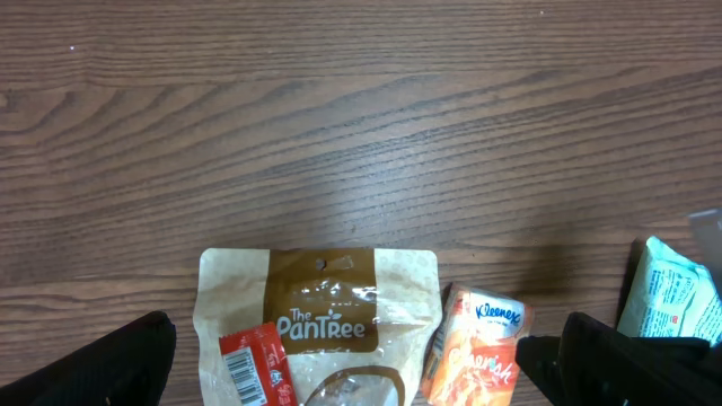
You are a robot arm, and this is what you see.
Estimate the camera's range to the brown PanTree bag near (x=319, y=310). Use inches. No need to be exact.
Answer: 9 in
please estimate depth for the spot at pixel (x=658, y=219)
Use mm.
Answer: 272 mm
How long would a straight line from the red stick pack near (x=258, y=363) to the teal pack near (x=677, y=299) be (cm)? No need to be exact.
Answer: 27 cm
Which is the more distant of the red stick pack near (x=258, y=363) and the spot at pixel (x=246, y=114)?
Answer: the spot at pixel (x=246, y=114)
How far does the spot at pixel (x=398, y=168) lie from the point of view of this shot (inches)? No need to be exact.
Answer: 10 in
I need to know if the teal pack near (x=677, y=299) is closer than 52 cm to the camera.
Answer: yep
